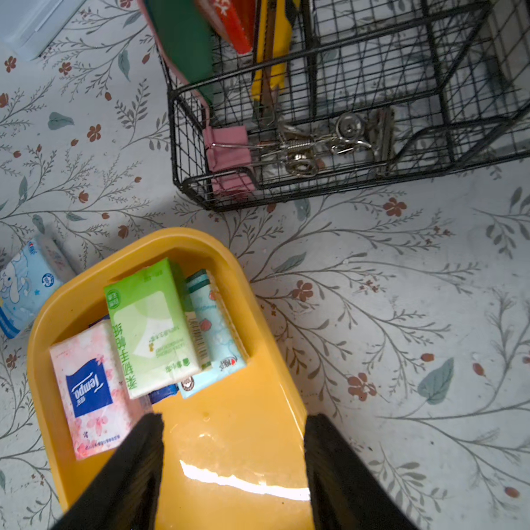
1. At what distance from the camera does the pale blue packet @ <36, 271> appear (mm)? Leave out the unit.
264
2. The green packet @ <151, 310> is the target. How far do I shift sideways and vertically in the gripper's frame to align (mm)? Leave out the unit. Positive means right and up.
(-58, -29)
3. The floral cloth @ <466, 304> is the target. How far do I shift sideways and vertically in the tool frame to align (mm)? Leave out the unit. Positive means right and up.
(164, -34)
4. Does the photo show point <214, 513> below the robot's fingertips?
yes
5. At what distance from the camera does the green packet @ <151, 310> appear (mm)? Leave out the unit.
198
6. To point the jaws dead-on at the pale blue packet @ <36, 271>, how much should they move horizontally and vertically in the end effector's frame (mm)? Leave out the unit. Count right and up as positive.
(-179, -39)
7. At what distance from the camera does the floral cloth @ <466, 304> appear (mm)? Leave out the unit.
213
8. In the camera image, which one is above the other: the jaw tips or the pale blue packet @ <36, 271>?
the pale blue packet @ <36, 271>
